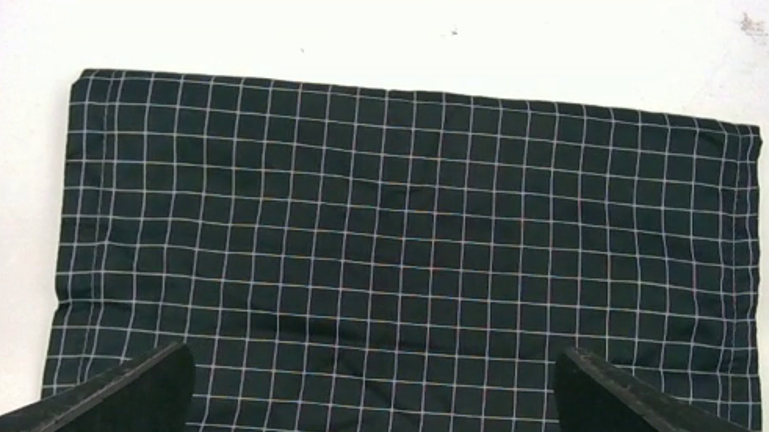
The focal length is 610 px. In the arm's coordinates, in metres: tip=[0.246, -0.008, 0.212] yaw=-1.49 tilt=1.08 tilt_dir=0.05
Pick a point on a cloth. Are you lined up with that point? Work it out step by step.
Cloth: pixel (376, 263)
Where the gripper would land if it went straight down: (369, 386)
Offset right in the picture ≈ 0.003 m
Offset up in the picture ≈ 0.069 m
Picture right, in the arm's axes = (cos(yaw), sin(yaw)) = (cos(-1.49), sin(-1.49)) = (0.081, -0.997)
Picture up, in the arm's axes = (-sin(yaw), cos(yaw)) = (0.997, 0.081)
Move = offset right × picture right + offset up × picture up = 0.003 × (0.081, -0.997) + 0.069 × (0.997, 0.081) = (0.069, 0.003) m
New position = tip + move = (0.246, -0.008) + (0.069, 0.003) = (0.315, -0.005) m
Length of the move = √(0.069² + 0.003²) = 0.069 m
Lined up (within 0.02 m)? 0.069 ≥ 0.02, so no
